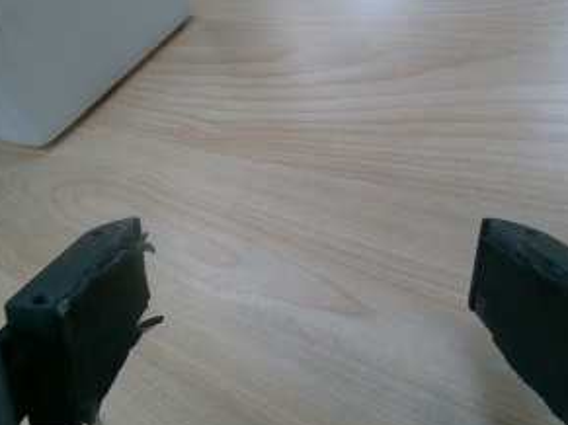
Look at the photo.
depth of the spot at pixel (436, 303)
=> 11.9cm
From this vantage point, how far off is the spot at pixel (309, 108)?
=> 19.5cm
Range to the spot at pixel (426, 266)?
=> 12.7cm
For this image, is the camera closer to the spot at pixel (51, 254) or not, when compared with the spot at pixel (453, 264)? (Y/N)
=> N
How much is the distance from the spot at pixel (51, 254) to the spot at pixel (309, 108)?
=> 13.1cm
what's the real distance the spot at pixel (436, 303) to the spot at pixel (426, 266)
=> 1.2cm
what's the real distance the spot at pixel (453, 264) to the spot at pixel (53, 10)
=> 23.3cm
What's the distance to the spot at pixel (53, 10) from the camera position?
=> 22.3cm
